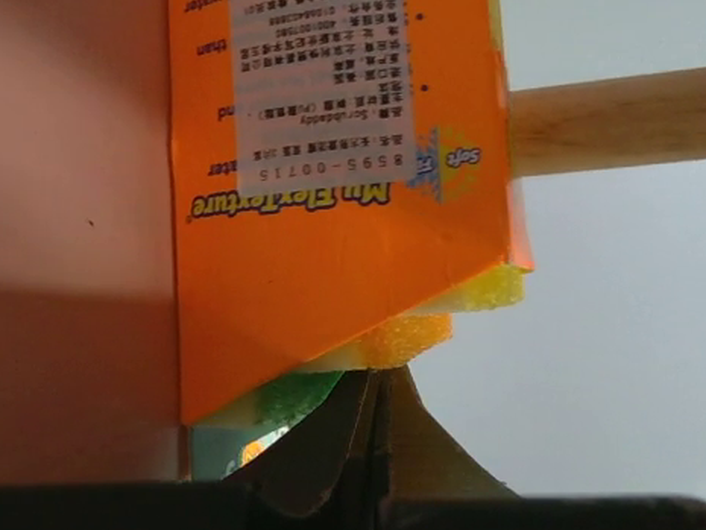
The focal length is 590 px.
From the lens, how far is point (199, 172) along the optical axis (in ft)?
0.39

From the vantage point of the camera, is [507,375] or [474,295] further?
[507,375]

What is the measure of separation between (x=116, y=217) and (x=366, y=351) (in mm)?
52

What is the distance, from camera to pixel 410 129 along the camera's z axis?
0.11 m

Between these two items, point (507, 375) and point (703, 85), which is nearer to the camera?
point (703, 85)

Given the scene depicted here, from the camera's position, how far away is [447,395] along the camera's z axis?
2.985 feet

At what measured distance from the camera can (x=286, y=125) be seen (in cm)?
11.4

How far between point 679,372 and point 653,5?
1.652 feet

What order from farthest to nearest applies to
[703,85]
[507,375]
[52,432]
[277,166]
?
1. [507,375]
2. [703,85]
3. [277,166]
4. [52,432]

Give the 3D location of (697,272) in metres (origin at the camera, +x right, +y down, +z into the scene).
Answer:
(0.503, 0.011, 0.816)

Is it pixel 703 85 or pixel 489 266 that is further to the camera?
pixel 703 85

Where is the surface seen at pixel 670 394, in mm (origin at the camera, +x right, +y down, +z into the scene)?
(458, 187, 811)

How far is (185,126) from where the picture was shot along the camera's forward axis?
122mm

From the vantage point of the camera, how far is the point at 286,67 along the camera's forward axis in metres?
0.11

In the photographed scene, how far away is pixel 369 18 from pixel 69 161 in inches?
2.23

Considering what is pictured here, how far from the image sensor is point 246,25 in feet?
0.39

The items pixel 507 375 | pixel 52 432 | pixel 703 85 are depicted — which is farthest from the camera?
pixel 507 375

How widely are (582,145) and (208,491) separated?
177 millimetres

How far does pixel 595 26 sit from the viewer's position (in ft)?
2.07

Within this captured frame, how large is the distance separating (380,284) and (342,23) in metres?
0.05

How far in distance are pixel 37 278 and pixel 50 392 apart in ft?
0.06

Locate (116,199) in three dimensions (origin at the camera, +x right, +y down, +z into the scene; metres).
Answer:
(-0.041, -0.011, 0.107)

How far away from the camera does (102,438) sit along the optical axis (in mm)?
100
